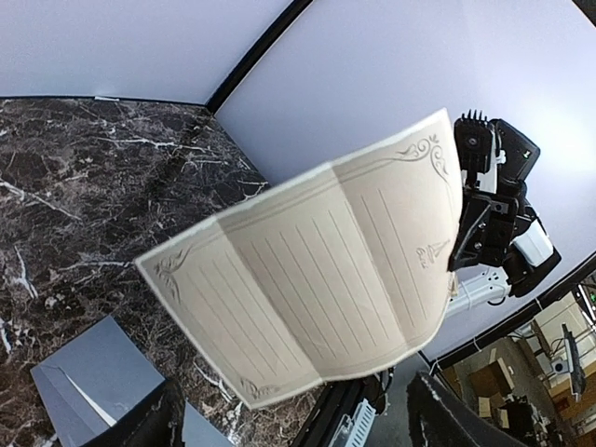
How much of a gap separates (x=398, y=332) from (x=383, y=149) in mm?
145

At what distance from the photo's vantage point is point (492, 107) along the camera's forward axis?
612 millimetres

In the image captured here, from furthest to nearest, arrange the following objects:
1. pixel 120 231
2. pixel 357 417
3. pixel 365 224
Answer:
pixel 357 417 > pixel 120 231 > pixel 365 224

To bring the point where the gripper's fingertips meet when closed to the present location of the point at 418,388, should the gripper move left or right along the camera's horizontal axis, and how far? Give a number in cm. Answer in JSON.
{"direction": "right", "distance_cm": 3.6}

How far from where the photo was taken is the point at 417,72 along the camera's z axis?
0.672 metres

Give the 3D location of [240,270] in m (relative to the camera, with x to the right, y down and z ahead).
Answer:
(-0.034, 0.032, 0.218)

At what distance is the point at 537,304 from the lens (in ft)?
2.069

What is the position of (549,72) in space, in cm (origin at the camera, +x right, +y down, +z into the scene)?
(61.2, -36.0, 51.9)

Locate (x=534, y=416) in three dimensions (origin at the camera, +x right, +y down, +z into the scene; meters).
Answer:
(2.577, 2.028, 2.258)

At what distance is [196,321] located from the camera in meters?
0.227

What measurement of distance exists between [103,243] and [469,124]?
442 mm

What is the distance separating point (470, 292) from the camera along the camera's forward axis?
539 mm

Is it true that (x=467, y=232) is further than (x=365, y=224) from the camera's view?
Yes

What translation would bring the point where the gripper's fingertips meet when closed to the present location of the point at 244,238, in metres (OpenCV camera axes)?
(-0.033, -0.045, 0.118)

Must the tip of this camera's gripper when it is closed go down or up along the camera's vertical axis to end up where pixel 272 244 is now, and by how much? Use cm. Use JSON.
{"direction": "up", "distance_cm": 4.1}

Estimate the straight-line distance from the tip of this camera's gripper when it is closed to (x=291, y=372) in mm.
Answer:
174

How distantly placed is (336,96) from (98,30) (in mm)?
581

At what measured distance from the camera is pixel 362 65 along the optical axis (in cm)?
72.7

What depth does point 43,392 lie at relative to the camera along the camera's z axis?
216 mm

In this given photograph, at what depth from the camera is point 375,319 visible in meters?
0.229

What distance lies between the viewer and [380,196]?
19.3cm

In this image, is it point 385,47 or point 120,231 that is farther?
point 385,47

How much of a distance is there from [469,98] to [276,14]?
0.552m

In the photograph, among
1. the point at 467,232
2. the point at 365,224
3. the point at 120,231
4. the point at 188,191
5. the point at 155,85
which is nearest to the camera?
the point at 365,224

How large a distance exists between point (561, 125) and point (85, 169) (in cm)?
97.5

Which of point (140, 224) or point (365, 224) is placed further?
point (140, 224)

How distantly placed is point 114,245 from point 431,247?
387 mm
